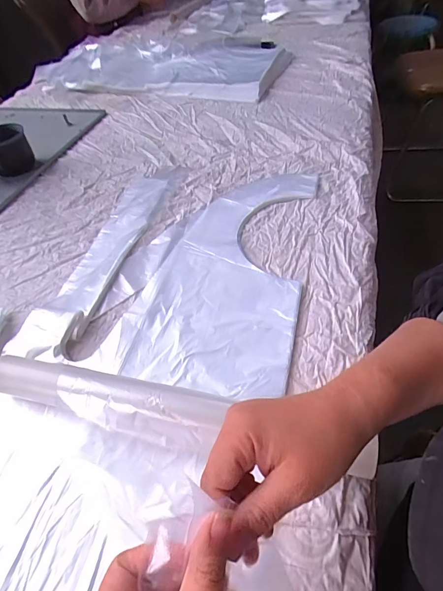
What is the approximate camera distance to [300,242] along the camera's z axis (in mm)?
510

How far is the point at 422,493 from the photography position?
6.38 inches

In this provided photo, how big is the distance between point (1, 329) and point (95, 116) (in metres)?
0.635

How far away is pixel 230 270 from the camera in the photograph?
0.481m

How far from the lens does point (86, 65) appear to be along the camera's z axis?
41.58 inches

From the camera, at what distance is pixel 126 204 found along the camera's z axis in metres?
0.605

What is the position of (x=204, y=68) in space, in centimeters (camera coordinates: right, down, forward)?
(-4.5, -58.3, 95.1)

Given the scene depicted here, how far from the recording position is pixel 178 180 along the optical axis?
2.101ft

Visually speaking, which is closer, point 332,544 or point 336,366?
point 332,544

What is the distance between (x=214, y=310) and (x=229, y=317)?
0.071ft

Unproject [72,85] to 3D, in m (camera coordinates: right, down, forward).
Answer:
(-0.390, -0.549, 0.969)

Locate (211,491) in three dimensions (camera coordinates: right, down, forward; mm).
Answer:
(-5, 107, 201)

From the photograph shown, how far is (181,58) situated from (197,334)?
914 millimetres

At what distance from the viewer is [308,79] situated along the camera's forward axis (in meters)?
0.884

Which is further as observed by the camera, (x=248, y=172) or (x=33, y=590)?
(x=248, y=172)

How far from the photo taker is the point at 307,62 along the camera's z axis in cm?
95.9

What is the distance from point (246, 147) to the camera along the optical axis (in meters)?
0.701

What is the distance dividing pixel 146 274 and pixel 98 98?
0.688 metres

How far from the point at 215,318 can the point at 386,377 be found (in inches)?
8.83

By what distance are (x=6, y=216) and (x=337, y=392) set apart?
0.629m

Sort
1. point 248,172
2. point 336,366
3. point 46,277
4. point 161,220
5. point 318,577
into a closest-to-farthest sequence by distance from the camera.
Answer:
1. point 318,577
2. point 336,366
3. point 46,277
4. point 161,220
5. point 248,172

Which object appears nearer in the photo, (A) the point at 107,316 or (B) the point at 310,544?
(B) the point at 310,544

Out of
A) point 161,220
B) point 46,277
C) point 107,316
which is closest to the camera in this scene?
point 107,316
